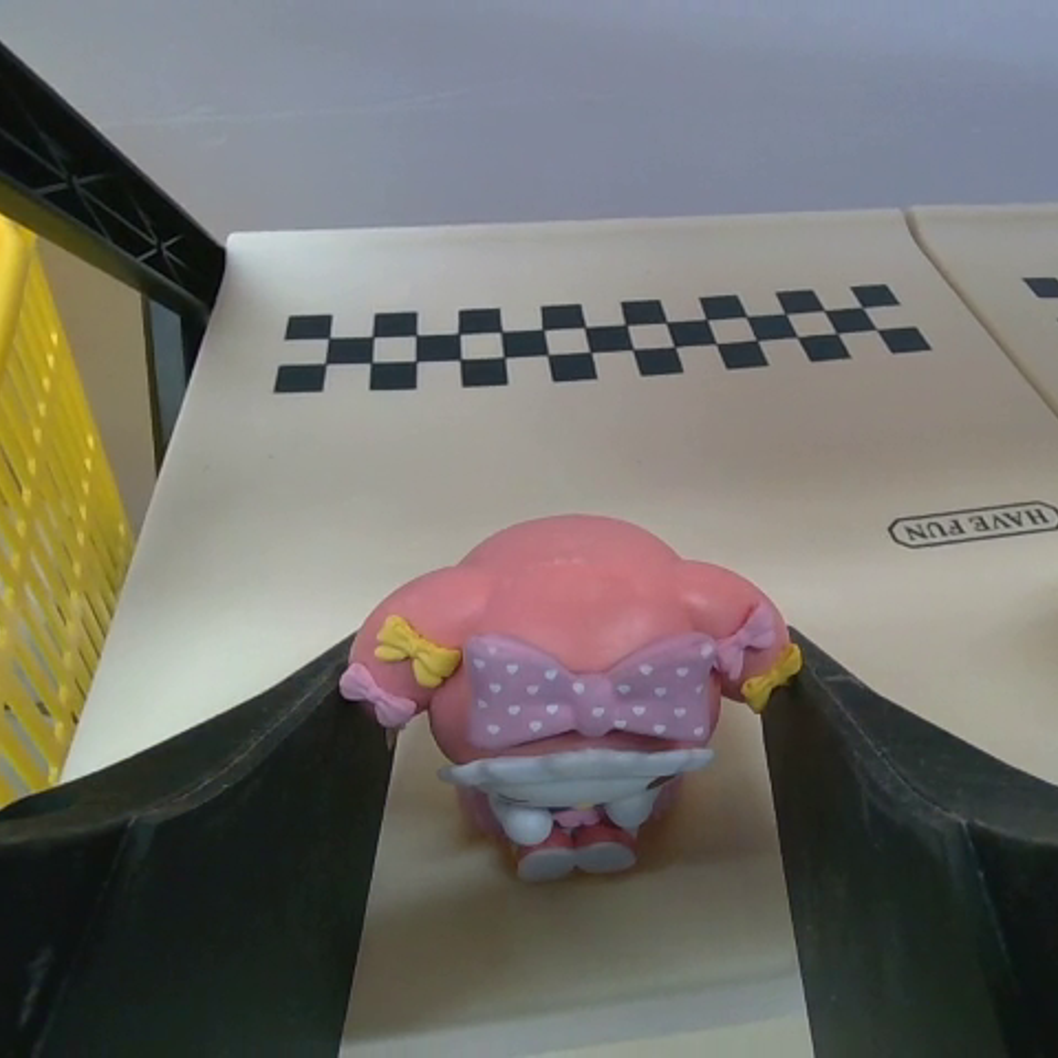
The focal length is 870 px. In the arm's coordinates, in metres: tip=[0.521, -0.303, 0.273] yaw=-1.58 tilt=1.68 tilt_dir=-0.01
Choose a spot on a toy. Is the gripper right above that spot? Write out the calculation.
Toy: pixel (571, 655)
Going straight down, the gripper lands at: (581, 648)
Gap right in the image ~ -0.001 m
Gap up in the image ~ -0.029 m
Image right, in the arm's axes = (cos(yaw), sin(yaw)) = (cos(-1.58), sin(-1.58)) = (-0.009, -1.000)
Image up, in the arm's axes = (-sin(yaw), cos(yaw)) = (1.000, -0.009)
Move = gap right * image right + gap up * image up = -0.001 * (-0.009, -1.000) + (-0.029) * (1.000, -0.009) = (-0.029, 0.001) m
Target = tip + move = (0.521, -0.303) + (-0.029, 0.001) = (0.492, -0.302) m
Distance to move = sqrt((-0.029)**2 + 0.001**2) = 0.029 m
Lined up (within 0.02 m)? 0.029 >= 0.02, so no
